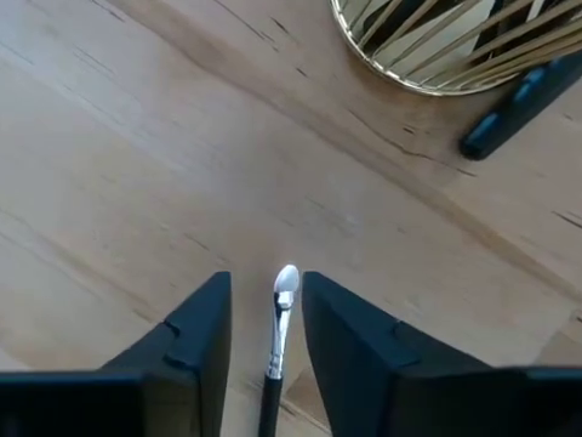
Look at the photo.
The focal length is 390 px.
**Question:** How far does the dark stick at (520, 103) sit from the gripper fingertips?
a. 324 mm b. 92 mm c. 608 mm d. 173 mm
**Answer:** b

